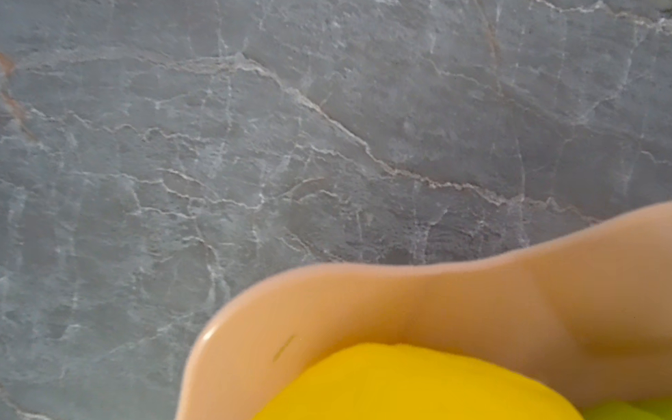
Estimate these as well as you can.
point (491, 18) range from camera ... 16 cm
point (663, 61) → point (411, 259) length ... 11 cm
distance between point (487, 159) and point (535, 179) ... 2 cm
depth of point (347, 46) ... 17 cm
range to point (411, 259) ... 16 cm
